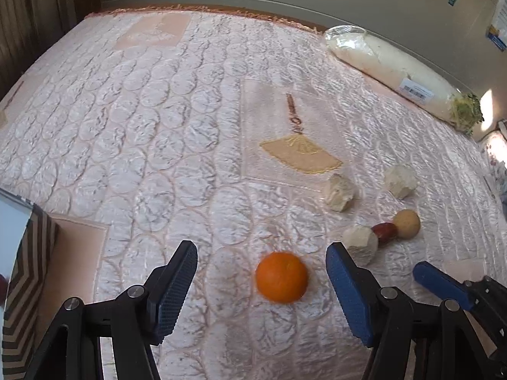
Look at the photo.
width of the orange @ 281,281 - 3 centimeters
the round tan fruit @ 408,223 to the beige chunk @ 360,247 dist - 6 centimeters
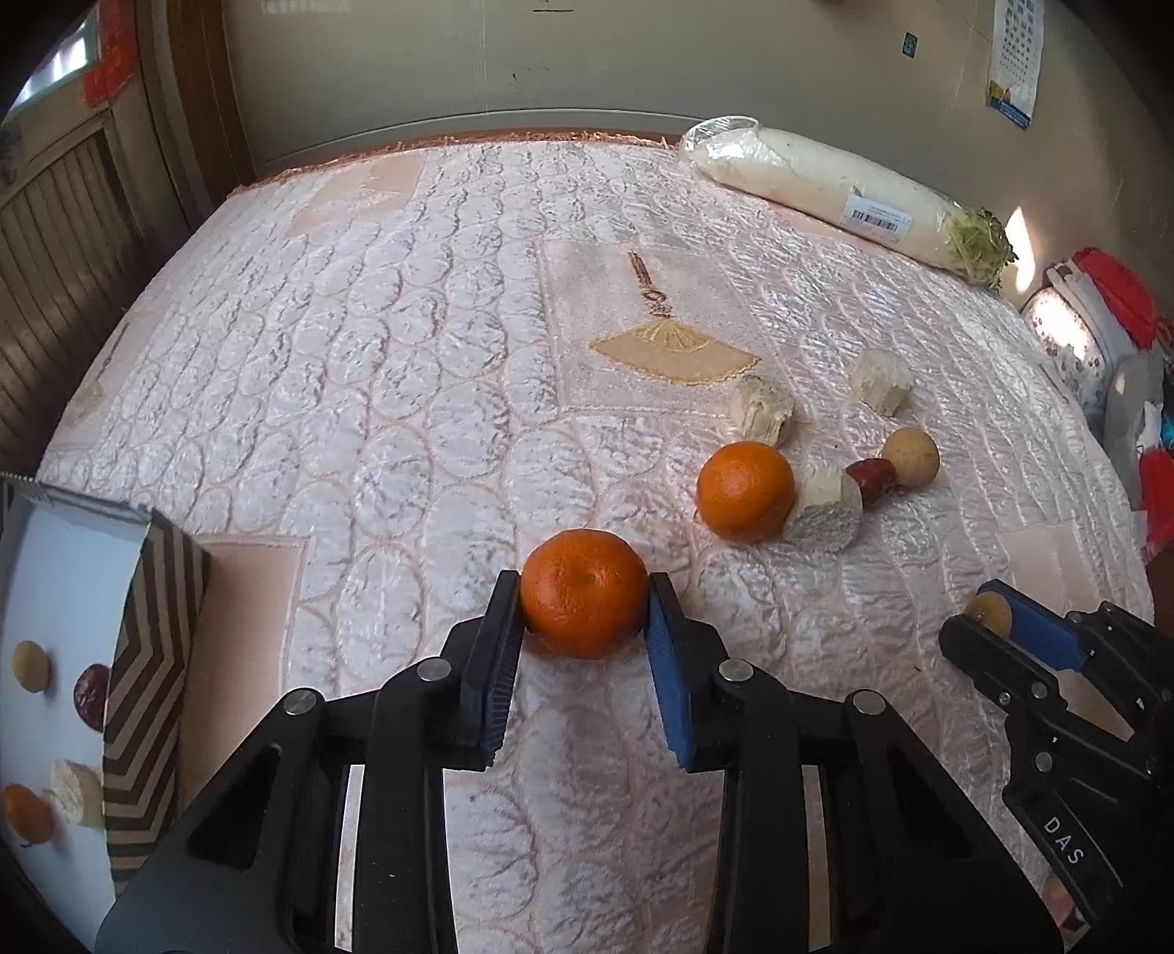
the pale cut chunk @ 823,509 to the quilted bedspread @ 412,412 dist - 15 centimeters
